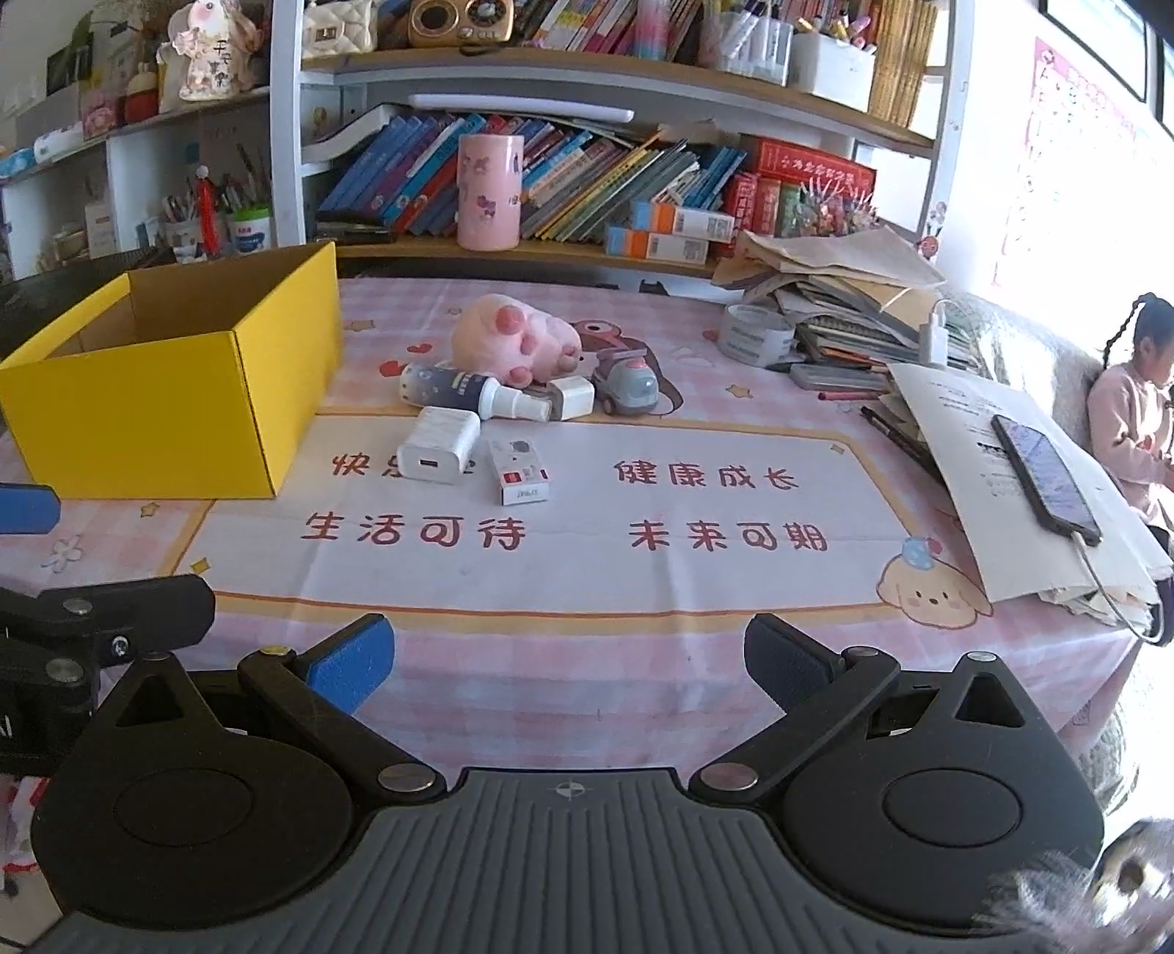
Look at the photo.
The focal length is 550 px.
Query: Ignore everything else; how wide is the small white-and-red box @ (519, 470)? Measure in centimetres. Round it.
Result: 3
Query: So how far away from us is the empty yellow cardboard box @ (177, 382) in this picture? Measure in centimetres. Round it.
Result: 25
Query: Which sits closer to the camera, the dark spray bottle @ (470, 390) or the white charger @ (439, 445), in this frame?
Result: white charger
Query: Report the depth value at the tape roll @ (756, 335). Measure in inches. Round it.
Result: 21
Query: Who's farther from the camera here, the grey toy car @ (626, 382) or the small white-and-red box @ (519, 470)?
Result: grey toy car
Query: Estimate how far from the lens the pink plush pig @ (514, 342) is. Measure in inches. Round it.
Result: 16
